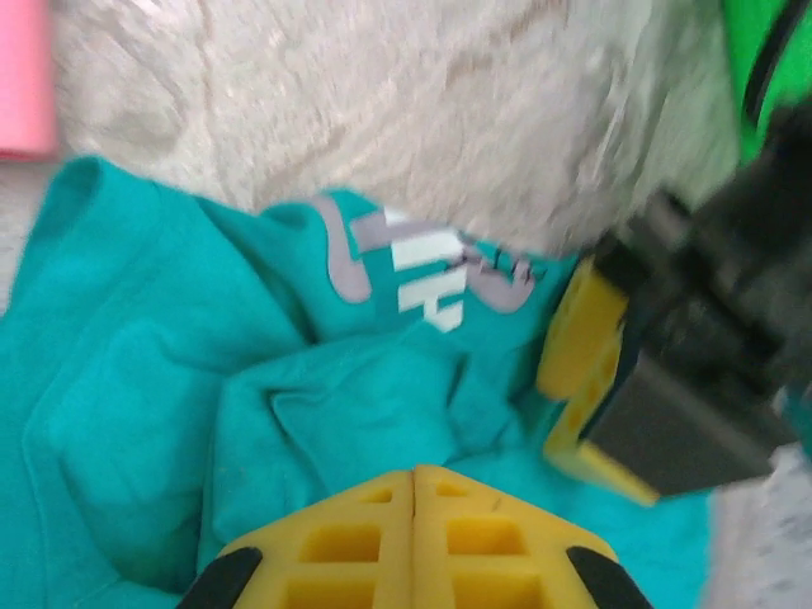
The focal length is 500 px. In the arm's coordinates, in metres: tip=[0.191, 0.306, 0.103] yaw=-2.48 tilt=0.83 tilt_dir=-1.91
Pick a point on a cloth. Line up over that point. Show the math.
Cloth: at (173, 419)
Going straight down, the gripper lands at: (269, 431)
Offset right in the picture: about -0.022 m
Offset up in the picture: about 0.004 m
Picture right, in the arm's axes = (cos(yaw), sin(yaw)) = (cos(-2.48), sin(-2.48)) = (-0.789, -0.614)
Picture up, in the arm's axes = (-sin(yaw), cos(yaw)) = (0.614, -0.789)
Move = offset right * picture right + offset up * picture up = -0.022 * (-0.789, -0.614) + 0.004 * (0.614, -0.789) = (0.020, 0.010) m
New position = tip + move = (0.191, 0.306) + (0.020, 0.010) = (0.211, 0.316) m
Length of the move = sqrt(0.020^2 + 0.010^2) = 0.022 m
Lined up before moving (within 0.02 m)? 0.022 >= 0.02, so no
